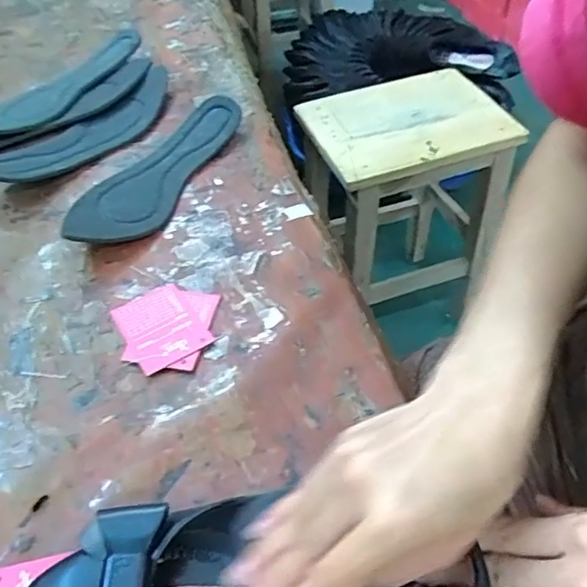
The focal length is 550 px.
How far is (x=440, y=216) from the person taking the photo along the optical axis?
131.1cm

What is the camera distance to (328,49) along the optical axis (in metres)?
1.48

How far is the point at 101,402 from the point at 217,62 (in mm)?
481

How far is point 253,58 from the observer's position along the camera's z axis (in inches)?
73.02

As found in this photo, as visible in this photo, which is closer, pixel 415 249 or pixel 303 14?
pixel 415 249

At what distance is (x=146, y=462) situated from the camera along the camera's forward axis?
356 millimetres

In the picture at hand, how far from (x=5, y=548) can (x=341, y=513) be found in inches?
8.24

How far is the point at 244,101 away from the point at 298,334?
0.34 metres

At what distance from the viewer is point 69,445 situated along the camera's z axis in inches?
14.45

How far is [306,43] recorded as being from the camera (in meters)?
1.46

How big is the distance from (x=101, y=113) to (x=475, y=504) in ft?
1.83

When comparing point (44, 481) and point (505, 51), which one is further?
point (505, 51)

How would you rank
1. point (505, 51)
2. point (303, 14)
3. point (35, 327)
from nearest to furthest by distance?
point (35, 327) < point (505, 51) < point (303, 14)

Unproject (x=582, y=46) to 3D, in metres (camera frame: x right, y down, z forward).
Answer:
(0.142, -0.121, 0.273)

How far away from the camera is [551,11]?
0.925ft

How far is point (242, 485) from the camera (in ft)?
1.15

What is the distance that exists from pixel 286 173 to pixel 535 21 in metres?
0.29

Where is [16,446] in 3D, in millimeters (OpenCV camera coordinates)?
(-185, 102, 369)

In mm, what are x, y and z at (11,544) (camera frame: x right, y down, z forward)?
(-166, 147, 325)

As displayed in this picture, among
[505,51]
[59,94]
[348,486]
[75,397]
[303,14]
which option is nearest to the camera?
[348,486]

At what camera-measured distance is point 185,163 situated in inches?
21.98

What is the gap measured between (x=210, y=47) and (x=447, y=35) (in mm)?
964
